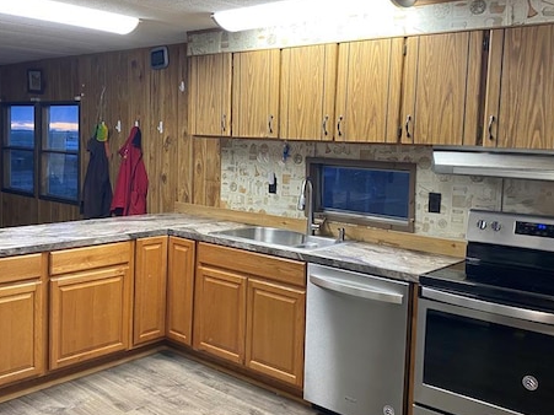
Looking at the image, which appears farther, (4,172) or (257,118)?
(4,172)

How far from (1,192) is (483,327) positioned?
573 centimetres

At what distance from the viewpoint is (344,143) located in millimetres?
3502

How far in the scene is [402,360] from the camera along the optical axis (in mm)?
2928

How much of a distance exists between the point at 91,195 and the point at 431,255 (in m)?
3.16

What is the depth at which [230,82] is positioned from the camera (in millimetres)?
3990

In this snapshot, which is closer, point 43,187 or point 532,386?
point 532,386

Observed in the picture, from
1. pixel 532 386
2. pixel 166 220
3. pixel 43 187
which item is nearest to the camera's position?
pixel 532 386

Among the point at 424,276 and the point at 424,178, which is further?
the point at 424,178

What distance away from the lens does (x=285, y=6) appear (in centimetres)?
329

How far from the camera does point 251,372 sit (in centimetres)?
366

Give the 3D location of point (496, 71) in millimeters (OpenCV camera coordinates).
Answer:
(1036, -642, 2913)

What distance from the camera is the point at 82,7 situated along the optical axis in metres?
3.51

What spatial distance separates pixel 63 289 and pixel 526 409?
241 cm

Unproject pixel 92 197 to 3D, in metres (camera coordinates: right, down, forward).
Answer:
(-1.62, -0.09, 5.28)

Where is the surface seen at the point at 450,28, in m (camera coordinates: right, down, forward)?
(0.87, -0.90, 3.08)

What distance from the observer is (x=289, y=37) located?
375 centimetres

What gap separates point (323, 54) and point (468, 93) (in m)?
0.89

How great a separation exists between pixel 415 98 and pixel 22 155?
15.8 feet

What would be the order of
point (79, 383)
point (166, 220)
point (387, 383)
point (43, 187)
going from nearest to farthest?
point (387, 383) → point (79, 383) → point (166, 220) → point (43, 187)

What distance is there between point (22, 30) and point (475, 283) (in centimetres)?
345

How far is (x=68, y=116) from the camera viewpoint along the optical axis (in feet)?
19.2

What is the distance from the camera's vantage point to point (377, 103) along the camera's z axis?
330cm
